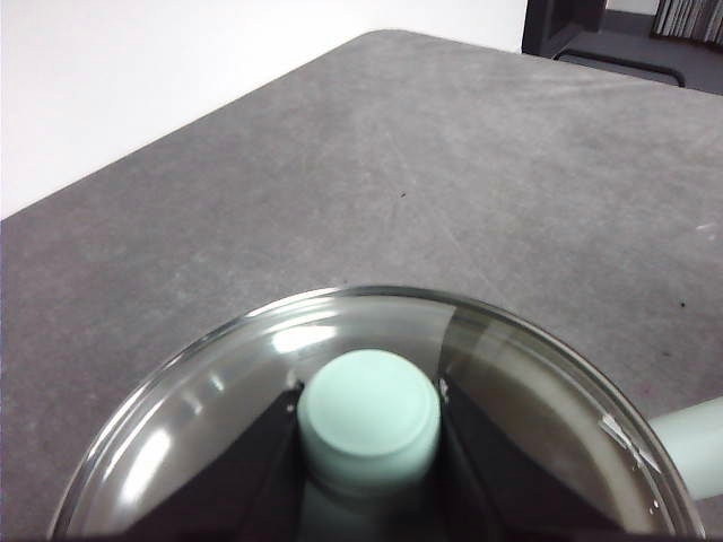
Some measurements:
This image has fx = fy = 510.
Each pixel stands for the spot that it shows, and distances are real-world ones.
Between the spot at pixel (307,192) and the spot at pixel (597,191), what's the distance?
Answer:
27.0 cm
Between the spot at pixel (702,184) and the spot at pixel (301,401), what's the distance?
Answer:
50.6 cm
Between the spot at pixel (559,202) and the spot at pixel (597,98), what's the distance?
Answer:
22.1 cm
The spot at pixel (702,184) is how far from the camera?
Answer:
47.9 cm
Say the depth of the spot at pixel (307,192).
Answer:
49.2 cm
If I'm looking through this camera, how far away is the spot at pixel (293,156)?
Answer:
53.9 cm
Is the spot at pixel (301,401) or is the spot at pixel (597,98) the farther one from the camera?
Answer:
the spot at pixel (597,98)
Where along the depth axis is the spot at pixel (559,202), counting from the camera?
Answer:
46.8 cm
